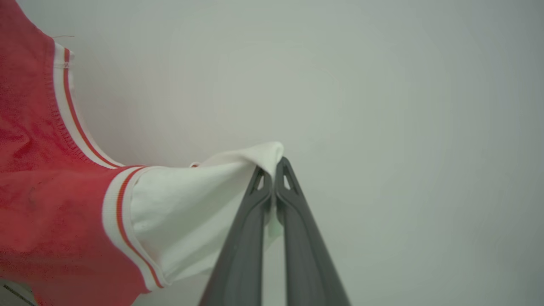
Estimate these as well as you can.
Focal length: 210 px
**how far away is the spot at pixel (245,70) from the camera in this shot**
11.2in or so.

**What distance separates the spot at pixel (389,62) from the camera?**
It's roughly 10.9in from the lens.

**From the camera, how far is the spot at pixel (254,18)?**
About 10.7in.

**If you measured straight from the spot at pixel (248,60) to the spot at pixel (389,62) with a ruler, what would you get?**
~7.5in

**Ranking the spot at pixel (363,228) and the spot at pixel (248,60) by distance from the camera, which comes out farther?**
The spot at pixel (363,228) sits farther back.

